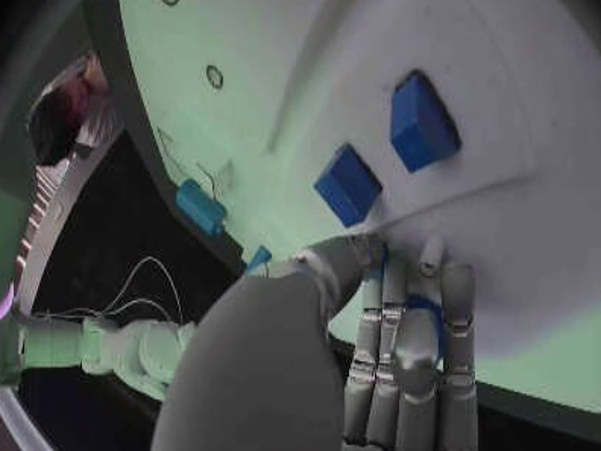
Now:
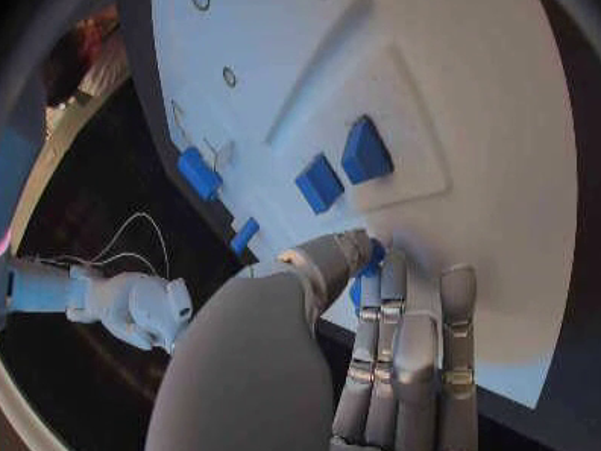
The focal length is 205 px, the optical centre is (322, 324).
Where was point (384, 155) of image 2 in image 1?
[447, 125]
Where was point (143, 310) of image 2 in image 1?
[155, 360]
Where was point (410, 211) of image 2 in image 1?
[476, 205]
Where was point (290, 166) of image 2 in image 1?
[305, 172]
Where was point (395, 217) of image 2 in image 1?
[453, 216]
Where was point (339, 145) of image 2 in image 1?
[375, 123]
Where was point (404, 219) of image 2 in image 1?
[466, 217]
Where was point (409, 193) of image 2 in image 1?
[480, 179]
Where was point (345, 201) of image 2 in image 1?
[384, 203]
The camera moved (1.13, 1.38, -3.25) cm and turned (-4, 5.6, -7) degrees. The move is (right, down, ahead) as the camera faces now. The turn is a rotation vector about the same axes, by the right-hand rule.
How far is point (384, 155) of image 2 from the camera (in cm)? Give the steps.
Same point in image 1: (447, 125)
Lens distortion: too large to triangulate
Depth by eye ≈ 7.7 cm
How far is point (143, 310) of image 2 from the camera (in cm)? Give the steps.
Same point in image 1: (155, 360)
Lens distortion: too large to triangulate
Depth by eye ≈ 26.6 cm
